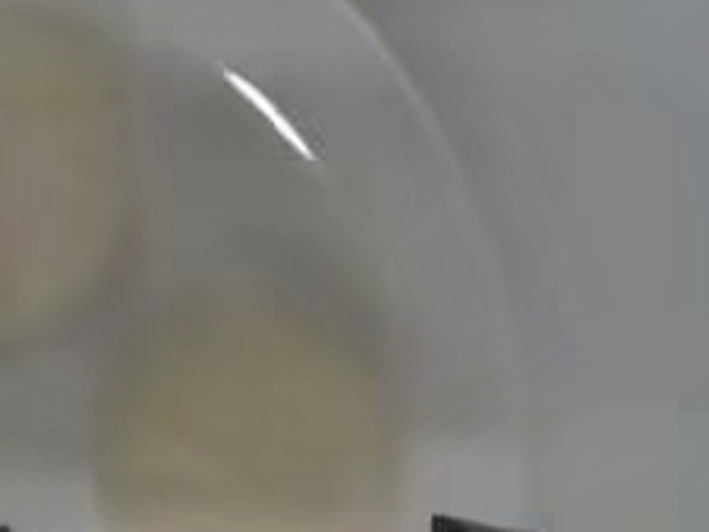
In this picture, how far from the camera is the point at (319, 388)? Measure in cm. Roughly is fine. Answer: About 28 cm.
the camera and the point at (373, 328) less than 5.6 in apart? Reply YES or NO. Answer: NO.
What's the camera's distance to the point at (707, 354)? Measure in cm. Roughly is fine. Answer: About 35 cm.
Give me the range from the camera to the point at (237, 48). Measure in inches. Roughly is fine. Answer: About 11 in.
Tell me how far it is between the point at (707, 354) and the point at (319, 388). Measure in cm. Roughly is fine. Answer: About 14 cm.
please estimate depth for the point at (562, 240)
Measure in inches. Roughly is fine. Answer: About 13 in.
